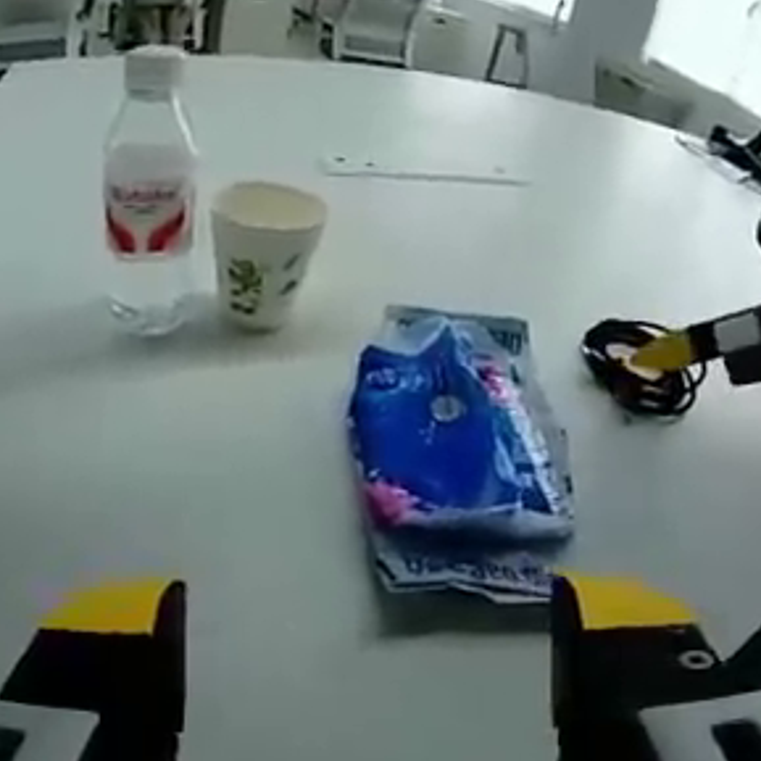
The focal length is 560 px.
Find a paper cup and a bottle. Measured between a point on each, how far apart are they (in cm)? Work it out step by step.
Paper cup: pixel (256, 277), depth ~ 33.2 cm
Bottle: pixel (151, 154), depth ~ 26.3 cm
Offset across the image ~ 7.5 cm
Depth offset = 33.2 - 26.3 = 6.9 cm
Distance = sqrt(offset across the image**2 + depth offset**2) = sqrt(7.5**2 + 6.9**2) = 10.2 cm
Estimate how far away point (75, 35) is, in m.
2.029
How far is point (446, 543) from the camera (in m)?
0.247
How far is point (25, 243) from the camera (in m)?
0.385
